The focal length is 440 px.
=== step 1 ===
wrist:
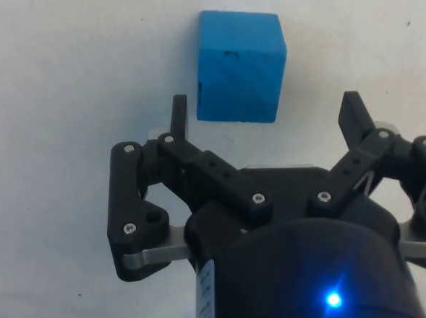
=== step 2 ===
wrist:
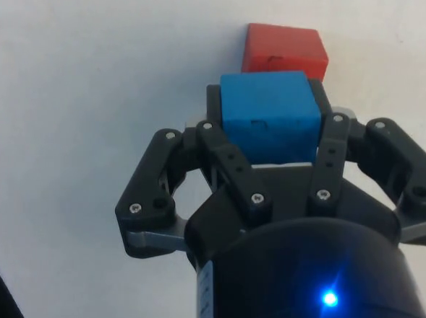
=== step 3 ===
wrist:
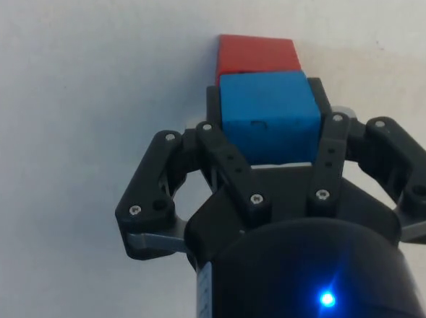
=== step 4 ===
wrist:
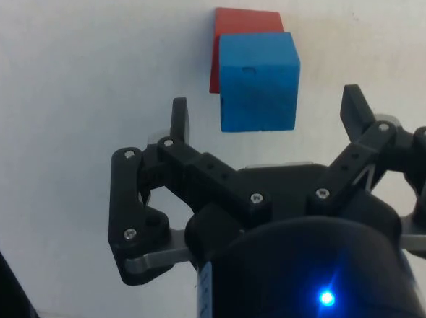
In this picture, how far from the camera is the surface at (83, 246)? approx. 20.6 inches
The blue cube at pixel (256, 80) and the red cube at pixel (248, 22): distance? approx. 3.0 inches
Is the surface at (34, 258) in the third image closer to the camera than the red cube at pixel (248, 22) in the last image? nope
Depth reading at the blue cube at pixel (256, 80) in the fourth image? approx. 10.9 inches
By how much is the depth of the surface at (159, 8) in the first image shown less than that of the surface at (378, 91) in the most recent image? 4.3 inches
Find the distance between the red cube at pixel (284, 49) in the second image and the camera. approx. 11.4 inches
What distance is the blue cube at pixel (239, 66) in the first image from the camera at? approx. 9.8 inches
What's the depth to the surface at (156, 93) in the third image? approx. 13.0 inches
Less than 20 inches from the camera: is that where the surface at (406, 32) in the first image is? yep
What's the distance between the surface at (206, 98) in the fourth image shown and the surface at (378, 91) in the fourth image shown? approx. 6.0 inches
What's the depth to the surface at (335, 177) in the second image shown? approx. 5.6 inches
